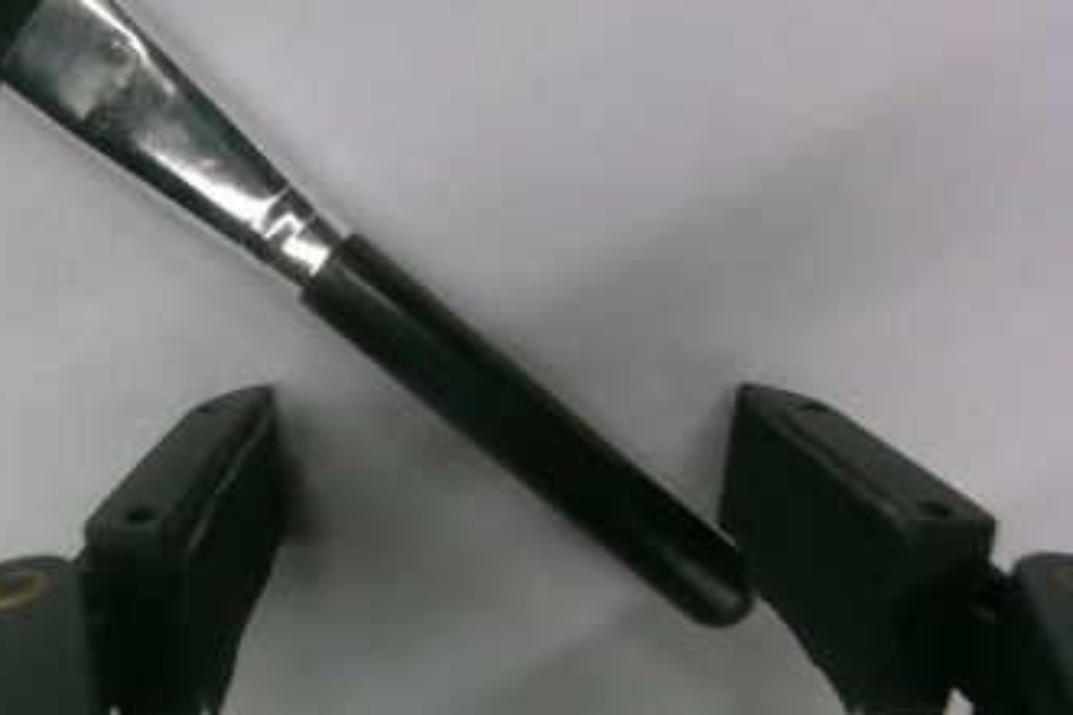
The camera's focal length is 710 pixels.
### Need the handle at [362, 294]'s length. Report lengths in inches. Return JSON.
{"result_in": 2.6}

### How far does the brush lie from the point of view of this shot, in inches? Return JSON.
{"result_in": 3.1}

